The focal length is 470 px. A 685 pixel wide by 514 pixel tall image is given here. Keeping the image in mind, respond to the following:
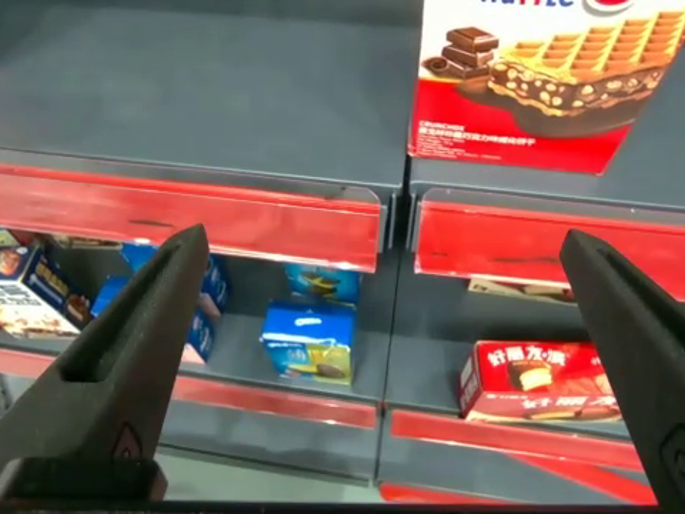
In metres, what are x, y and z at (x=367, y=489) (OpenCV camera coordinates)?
(0.042, 0.394, 0.786)

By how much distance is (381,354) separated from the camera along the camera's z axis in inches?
21.78

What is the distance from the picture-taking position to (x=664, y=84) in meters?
0.247

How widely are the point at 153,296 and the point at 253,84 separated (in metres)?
0.203

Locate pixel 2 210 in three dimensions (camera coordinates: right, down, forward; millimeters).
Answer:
(-187, -25, 259)

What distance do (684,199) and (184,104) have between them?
0.256m

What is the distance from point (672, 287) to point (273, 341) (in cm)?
34.5

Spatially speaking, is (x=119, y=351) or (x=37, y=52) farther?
(x=37, y=52)

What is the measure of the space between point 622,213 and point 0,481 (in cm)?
23.0

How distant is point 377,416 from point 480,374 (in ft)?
0.476

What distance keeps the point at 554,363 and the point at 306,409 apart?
27.5cm

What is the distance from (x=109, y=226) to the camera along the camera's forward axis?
0.254 m

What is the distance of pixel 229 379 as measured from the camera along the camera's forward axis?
532 millimetres

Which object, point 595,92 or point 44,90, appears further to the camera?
point 44,90

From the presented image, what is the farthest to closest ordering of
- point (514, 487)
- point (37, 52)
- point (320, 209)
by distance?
point (514, 487)
point (37, 52)
point (320, 209)

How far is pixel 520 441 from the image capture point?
518mm

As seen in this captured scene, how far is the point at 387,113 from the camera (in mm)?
251

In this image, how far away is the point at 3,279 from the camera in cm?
49.9

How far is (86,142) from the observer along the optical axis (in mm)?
250

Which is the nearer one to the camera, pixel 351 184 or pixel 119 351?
pixel 119 351

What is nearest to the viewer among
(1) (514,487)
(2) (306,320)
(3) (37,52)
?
(3) (37,52)

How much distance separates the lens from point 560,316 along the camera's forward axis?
564 millimetres

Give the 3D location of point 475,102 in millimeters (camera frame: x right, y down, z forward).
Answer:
(56, -65, 195)
